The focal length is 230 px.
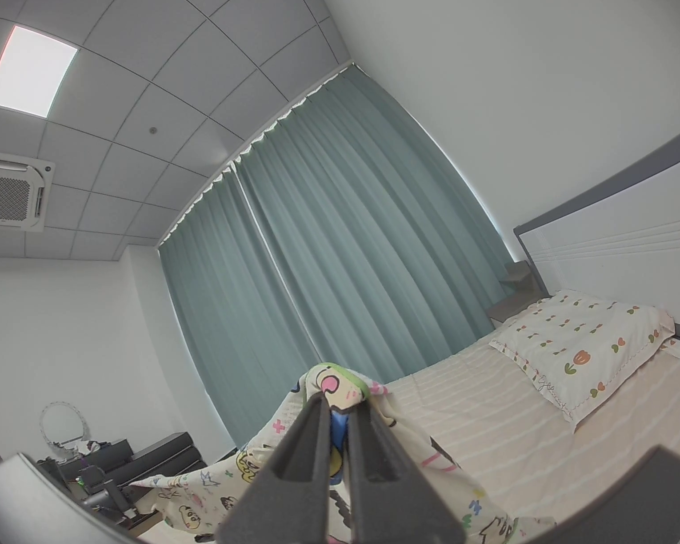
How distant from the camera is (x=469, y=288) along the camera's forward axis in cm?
149.8

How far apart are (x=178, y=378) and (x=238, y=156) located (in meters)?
2.58

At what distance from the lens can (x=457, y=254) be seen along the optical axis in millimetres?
1525

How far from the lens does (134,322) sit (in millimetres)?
2179

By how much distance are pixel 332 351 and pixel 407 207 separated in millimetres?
1256

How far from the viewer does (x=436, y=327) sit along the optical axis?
1.54 metres

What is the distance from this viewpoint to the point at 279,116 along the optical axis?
2.00m

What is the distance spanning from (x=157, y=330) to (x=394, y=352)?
8.562 ft

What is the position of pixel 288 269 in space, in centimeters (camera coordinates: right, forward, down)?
(-44.6, 195.4, -2.2)

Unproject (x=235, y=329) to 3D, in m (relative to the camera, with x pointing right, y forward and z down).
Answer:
(-1.058, 2.157, 0.578)

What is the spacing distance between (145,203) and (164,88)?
1331 millimetres

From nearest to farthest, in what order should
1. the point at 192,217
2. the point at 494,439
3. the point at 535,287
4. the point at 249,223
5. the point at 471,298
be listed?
the point at 494,439
the point at 535,287
the point at 471,298
the point at 249,223
the point at 192,217

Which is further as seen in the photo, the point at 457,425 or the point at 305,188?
the point at 305,188

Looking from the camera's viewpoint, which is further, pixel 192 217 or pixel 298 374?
pixel 192 217

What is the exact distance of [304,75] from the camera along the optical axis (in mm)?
1717

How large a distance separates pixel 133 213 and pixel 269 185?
1.67 meters

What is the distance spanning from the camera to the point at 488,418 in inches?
22.34

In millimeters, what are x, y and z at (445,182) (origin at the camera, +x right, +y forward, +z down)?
(772, 1539, -657)

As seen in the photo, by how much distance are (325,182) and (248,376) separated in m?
1.99

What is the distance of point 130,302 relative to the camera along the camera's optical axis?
2.22 m

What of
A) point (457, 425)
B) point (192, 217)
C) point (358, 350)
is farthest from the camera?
point (192, 217)

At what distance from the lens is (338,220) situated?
5.882 ft

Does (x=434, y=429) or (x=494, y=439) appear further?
(x=434, y=429)
